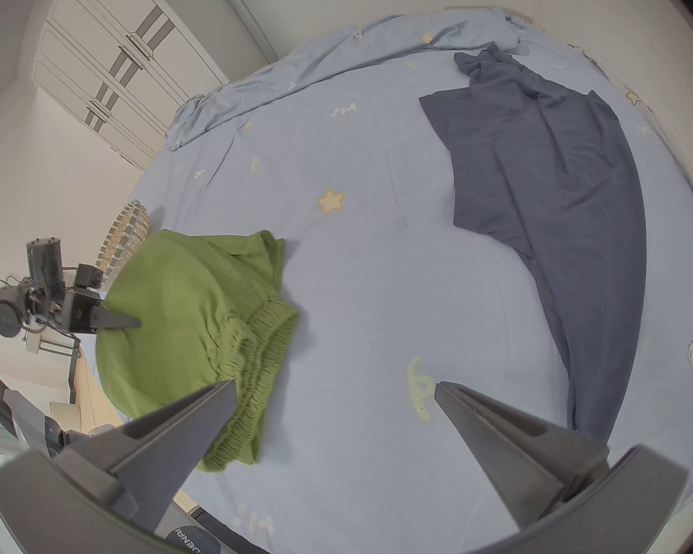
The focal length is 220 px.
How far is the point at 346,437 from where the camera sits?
0.17 metres

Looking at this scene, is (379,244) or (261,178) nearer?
(379,244)

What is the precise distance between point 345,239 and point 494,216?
0.515 feet

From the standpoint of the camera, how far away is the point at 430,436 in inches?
5.77

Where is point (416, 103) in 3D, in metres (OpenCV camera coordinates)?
(0.124, -0.298, 0.310)

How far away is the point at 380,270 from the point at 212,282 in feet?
0.54

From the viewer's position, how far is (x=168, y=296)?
200 mm

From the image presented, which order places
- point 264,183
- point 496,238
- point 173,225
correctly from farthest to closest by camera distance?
point 173,225, point 264,183, point 496,238

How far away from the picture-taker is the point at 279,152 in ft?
1.21

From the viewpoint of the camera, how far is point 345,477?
0.492ft

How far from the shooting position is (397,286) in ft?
0.67

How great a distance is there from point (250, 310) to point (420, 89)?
1.531 ft

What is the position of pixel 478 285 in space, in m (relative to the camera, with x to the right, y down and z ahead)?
(0.119, 0.008, 0.181)

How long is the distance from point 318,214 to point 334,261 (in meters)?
0.08

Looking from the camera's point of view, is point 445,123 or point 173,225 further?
point 173,225

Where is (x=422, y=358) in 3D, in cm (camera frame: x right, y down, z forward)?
(6.5, 6.8, 17.4)

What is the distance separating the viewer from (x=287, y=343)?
0.696ft

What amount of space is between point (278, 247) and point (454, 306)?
0.671ft

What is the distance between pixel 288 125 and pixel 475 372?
524 millimetres

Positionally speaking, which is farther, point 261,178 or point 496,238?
point 261,178

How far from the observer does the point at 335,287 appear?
225 mm

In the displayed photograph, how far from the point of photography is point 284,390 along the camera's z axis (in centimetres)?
19.8

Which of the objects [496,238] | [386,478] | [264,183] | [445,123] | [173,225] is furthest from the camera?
[173,225]
